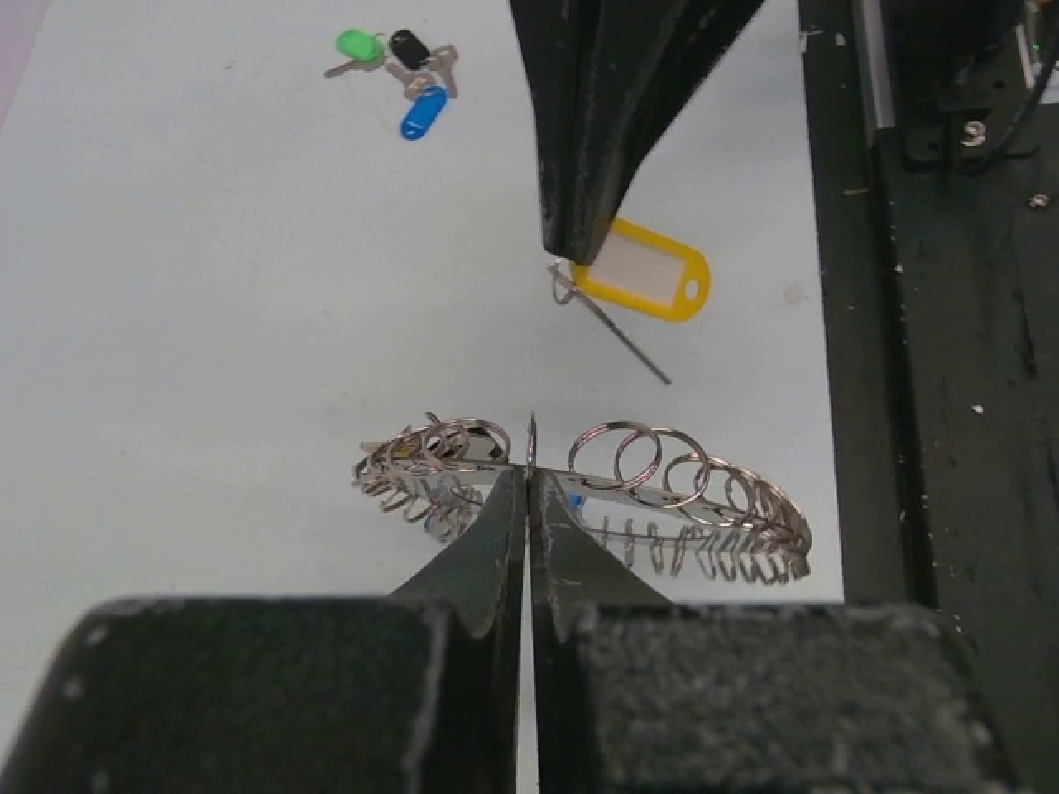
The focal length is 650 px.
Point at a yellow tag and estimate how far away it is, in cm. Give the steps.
Position in the image: (646, 272)
Opposite edges: (629, 307), (657, 233)
Apparent size = √((657 − 629)² + (307 − 233)²) = 79 px
Physical size ≈ 2.2 cm
Distance = focal length × physical size ÷ apparent size = 650 × 2.2 ÷ 79 = 18.1 cm
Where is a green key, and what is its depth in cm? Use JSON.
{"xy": [354, 42], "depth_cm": 53.2}
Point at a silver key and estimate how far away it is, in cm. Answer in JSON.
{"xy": [442, 58], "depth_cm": 50.5}
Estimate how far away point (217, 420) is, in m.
0.447
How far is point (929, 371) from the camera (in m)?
0.351
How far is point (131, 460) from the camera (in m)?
0.453
